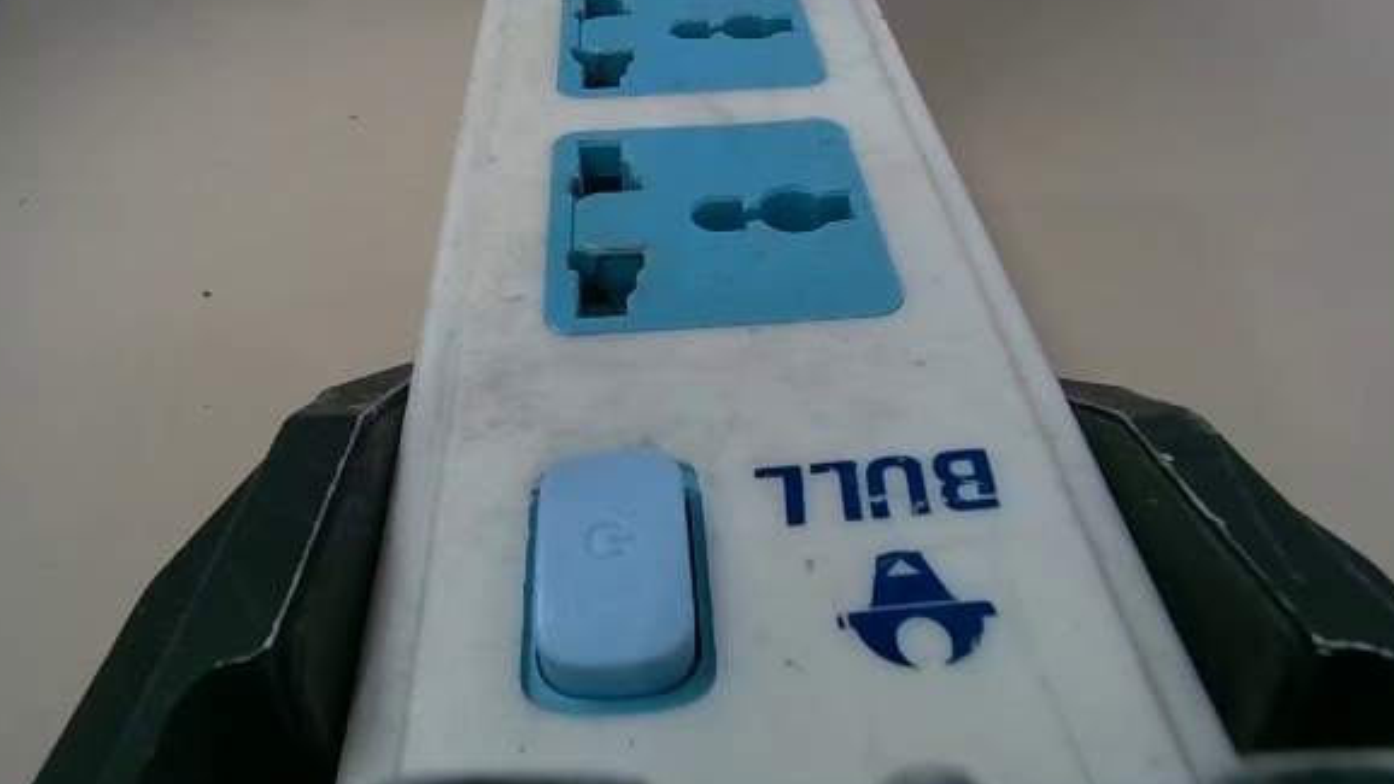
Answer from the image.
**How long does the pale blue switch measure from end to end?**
1.7 cm

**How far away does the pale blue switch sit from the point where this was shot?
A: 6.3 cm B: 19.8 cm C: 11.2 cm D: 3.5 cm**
A: 6.3 cm

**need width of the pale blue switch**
1.1 cm

